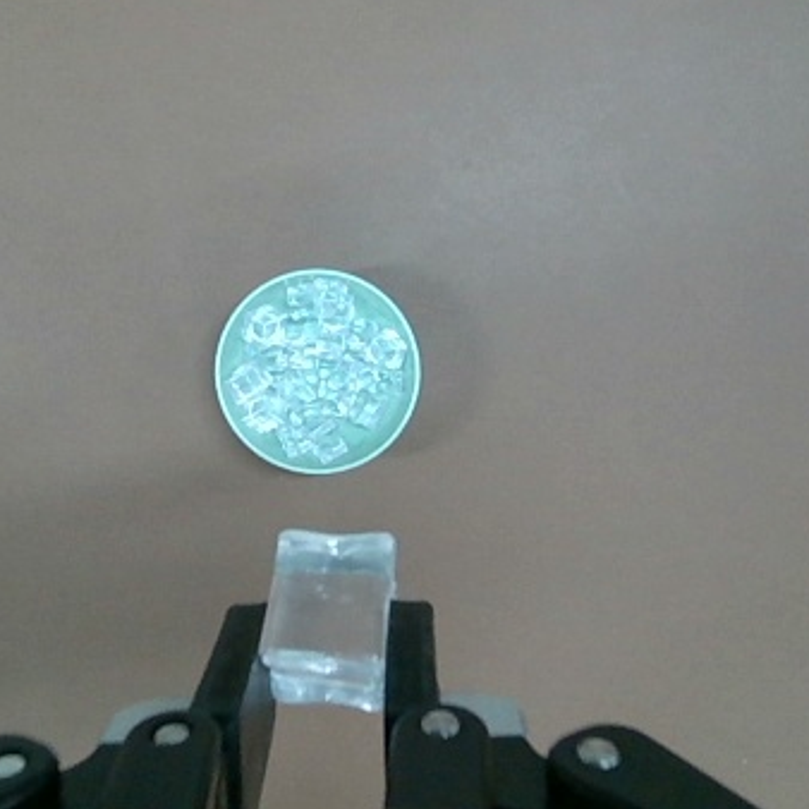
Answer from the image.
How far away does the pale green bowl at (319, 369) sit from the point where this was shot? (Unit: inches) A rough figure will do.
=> 25
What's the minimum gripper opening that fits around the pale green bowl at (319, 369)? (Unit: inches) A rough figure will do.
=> 5
